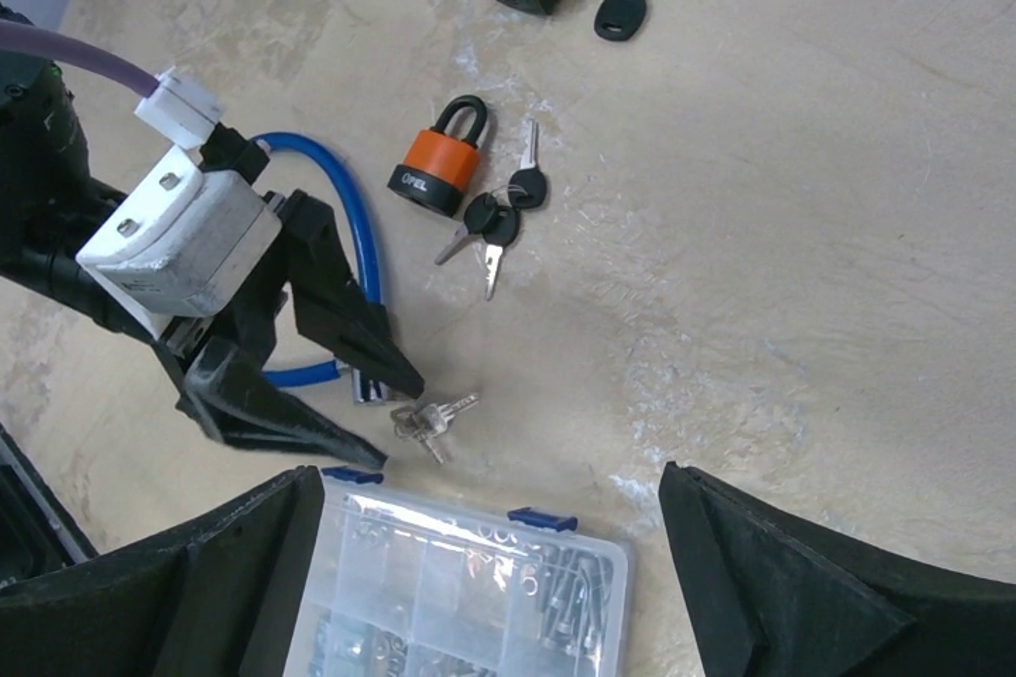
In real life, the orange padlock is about 3.0 in long.
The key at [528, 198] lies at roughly 13.6 in from the camera.
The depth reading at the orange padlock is 14.1 in.
